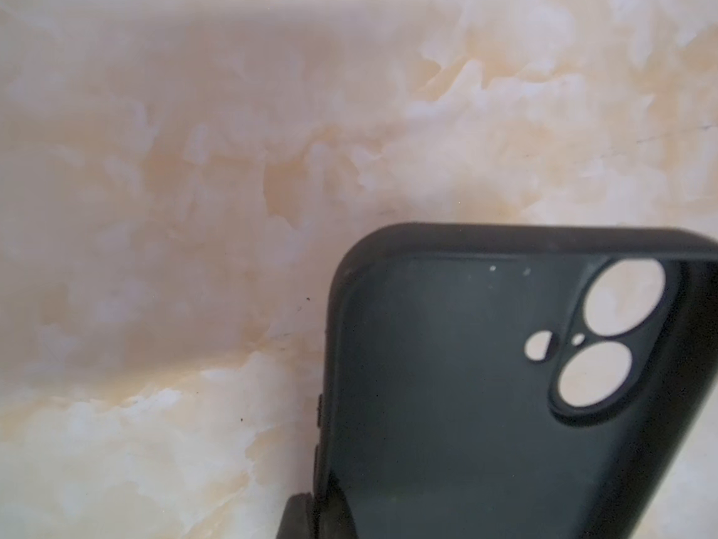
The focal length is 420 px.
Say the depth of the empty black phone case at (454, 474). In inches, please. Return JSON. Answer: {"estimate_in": 4.3}
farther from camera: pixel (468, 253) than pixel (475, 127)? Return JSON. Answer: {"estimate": false}
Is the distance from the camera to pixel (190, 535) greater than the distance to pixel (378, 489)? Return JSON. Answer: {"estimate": true}
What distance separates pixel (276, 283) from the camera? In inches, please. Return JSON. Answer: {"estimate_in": 5.5}
